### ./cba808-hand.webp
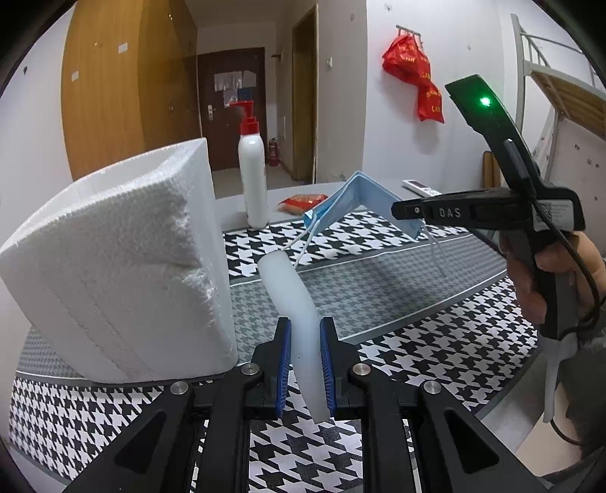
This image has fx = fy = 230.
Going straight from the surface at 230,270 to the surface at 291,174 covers 285.3 cm.
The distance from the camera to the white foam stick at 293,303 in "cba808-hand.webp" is 13.1 cm.
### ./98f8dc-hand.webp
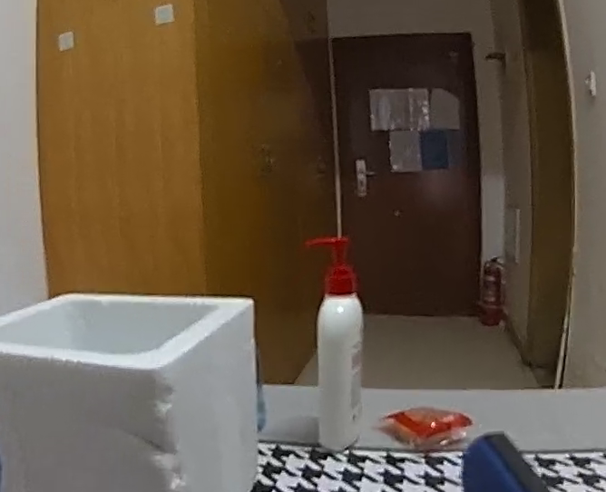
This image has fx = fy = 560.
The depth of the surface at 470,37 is 367.9 cm.
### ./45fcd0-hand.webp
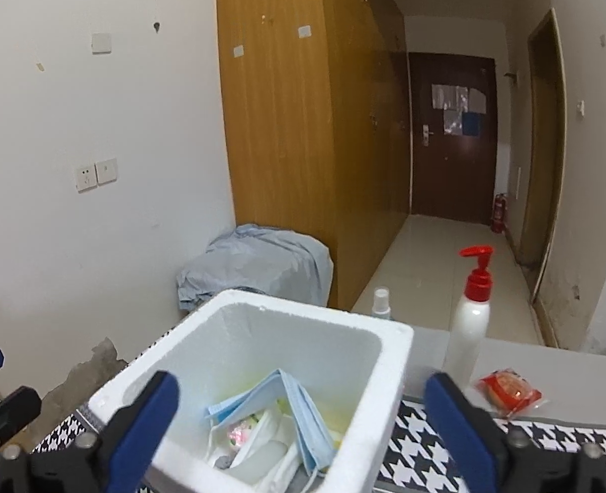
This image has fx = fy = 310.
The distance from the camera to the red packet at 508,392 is 28.4 cm.
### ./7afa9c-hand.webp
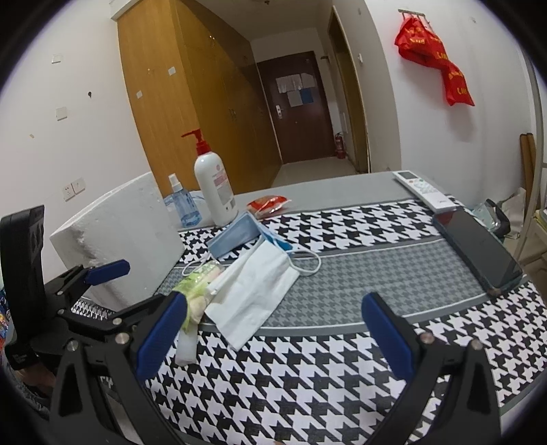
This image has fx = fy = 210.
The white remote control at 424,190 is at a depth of 29.7 cm.
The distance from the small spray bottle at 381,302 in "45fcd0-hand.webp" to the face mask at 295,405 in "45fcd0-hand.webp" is 15.3 cm.
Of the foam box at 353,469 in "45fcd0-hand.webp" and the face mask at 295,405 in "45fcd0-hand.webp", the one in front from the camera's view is the foam box.
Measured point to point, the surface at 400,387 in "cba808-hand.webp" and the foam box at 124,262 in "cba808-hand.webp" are 12.9 cm apart.
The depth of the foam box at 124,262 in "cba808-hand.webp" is 8.9 cm.
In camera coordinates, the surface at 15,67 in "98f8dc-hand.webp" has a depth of 153.7 cm.
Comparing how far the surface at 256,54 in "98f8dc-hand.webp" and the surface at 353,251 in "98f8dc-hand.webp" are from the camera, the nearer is the surface at 256,54 in "98f8dc-hand.webp".
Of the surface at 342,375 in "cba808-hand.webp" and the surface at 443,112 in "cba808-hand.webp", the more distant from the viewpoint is the surface at 443,112 in "cba808-hand.webp".
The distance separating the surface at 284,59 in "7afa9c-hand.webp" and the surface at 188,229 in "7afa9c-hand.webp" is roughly 374.6 cm.
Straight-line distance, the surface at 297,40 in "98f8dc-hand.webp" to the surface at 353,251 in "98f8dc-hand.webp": 168.1 cm.
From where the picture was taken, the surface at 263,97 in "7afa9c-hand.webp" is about 308.0 cm away.
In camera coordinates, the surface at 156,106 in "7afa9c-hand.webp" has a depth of 117.8 cm.
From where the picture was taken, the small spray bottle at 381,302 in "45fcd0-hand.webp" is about 33.1 cm away.
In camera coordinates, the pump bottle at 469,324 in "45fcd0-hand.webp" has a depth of 25.9 cm.
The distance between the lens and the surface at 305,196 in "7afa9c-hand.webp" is 43.1 cm.
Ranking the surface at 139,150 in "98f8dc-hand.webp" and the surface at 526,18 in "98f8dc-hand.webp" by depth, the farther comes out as the surface at 526,18 in "98f8dc-hand.webp".
